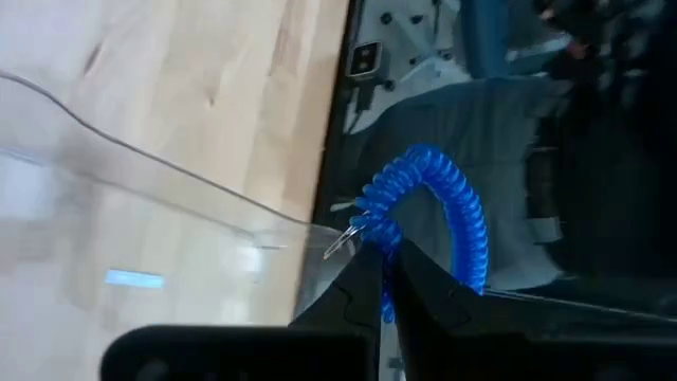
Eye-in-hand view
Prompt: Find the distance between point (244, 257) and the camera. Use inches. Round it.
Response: Point (244, 257) sits about 13 in away.

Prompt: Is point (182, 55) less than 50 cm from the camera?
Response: Yes.

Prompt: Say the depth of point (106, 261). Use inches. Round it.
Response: It's 9 in away.

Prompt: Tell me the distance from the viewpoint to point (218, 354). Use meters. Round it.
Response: I'd say 0.03 m.

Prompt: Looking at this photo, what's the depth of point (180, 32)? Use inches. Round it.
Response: Roughly 11 in.

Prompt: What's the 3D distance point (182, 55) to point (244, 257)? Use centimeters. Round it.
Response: About 19 cm apart.

